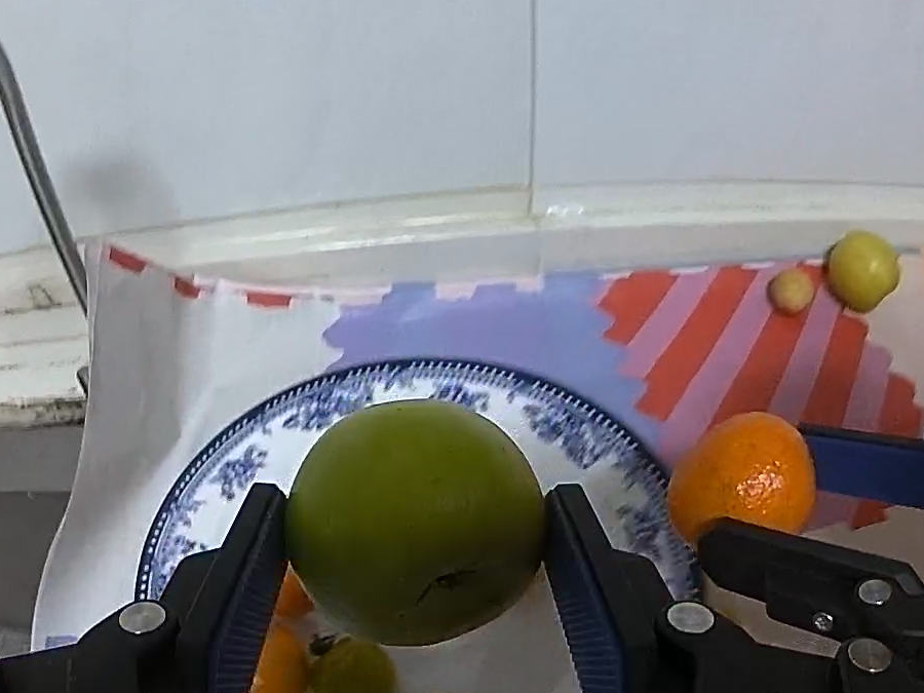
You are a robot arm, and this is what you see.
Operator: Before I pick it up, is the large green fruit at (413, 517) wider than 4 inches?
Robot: no
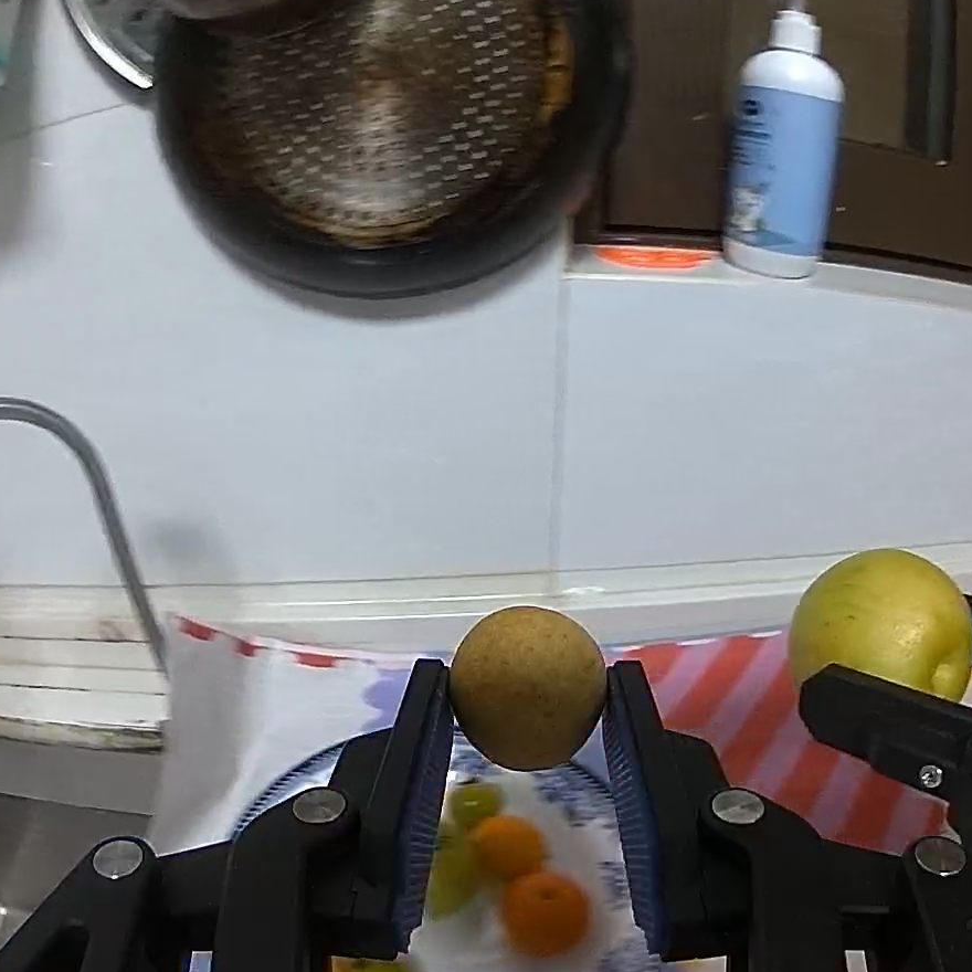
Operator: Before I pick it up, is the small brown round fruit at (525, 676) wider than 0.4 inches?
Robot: yes
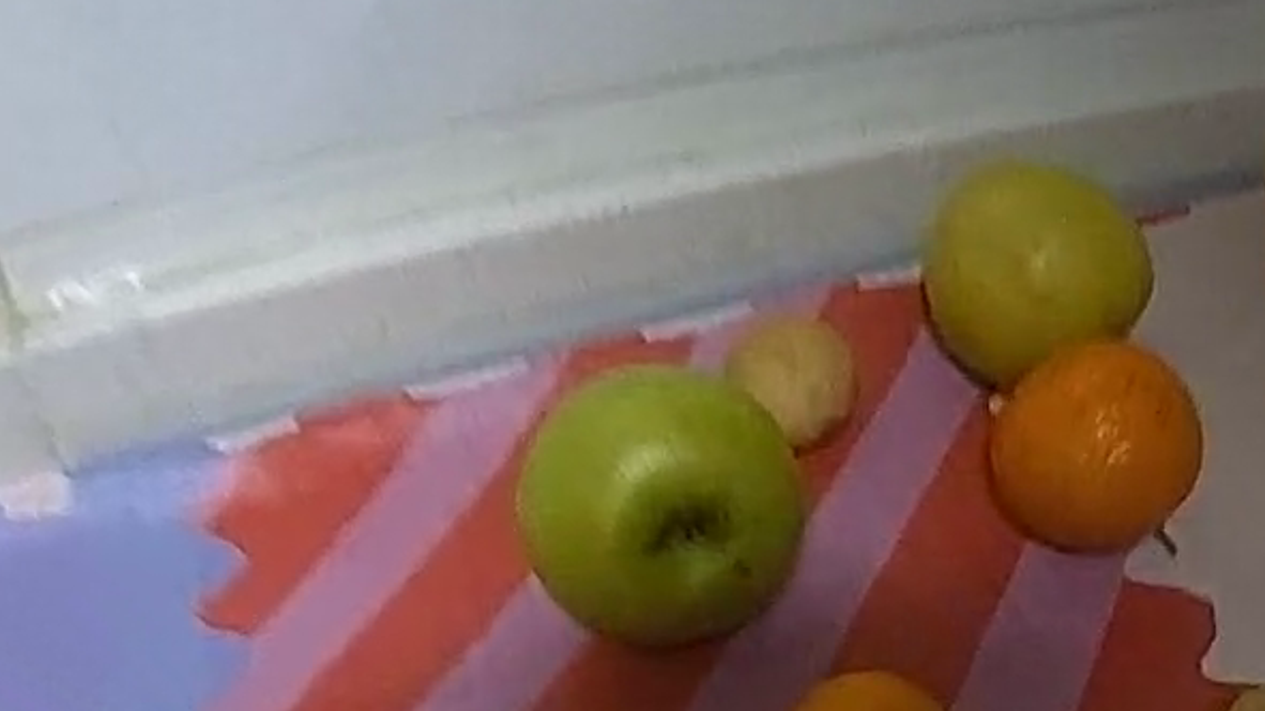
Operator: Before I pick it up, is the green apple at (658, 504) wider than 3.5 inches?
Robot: no
